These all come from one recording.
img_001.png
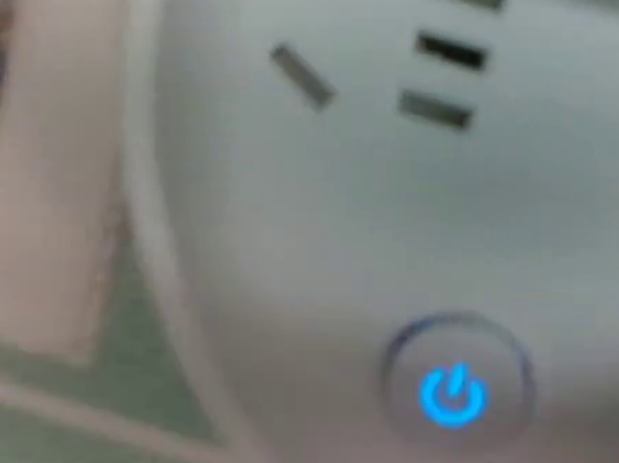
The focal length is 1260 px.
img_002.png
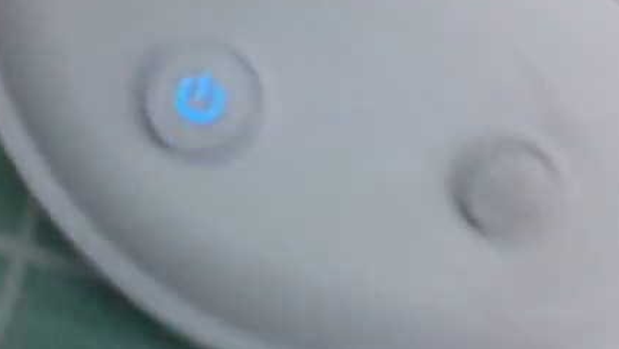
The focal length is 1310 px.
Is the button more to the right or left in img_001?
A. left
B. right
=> B. right
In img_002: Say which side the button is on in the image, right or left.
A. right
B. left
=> B. left
